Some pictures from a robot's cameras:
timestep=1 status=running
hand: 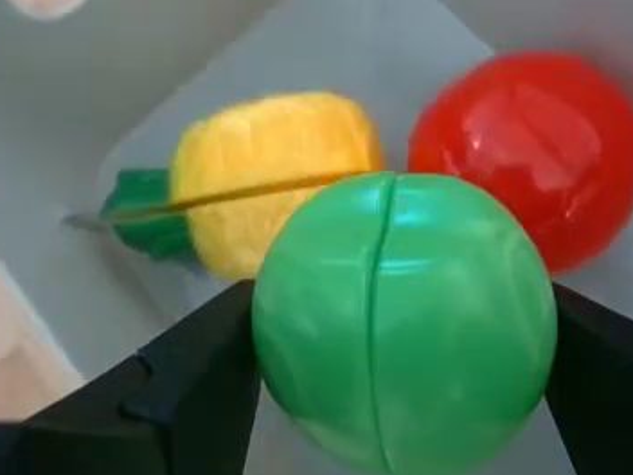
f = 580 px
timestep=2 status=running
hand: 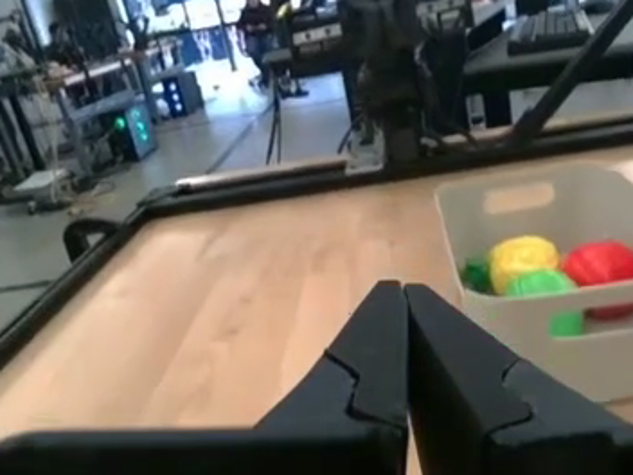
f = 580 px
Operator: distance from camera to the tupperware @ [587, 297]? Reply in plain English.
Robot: The camera is 29.1 cm from the tupperware @ [587, 297].
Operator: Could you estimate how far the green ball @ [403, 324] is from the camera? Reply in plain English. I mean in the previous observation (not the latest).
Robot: I'd say 7.2 cm.
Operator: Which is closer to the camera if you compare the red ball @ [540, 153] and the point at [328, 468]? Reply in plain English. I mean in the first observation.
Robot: Closer: the red ball @ [540, 153]
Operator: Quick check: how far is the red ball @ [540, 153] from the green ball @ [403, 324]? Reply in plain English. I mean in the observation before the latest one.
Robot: It comes to 6.0 cm.
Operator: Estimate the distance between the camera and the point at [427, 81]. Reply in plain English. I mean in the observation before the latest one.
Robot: About 16.4 cm from the camera.
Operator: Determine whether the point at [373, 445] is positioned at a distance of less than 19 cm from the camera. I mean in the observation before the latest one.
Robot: yes
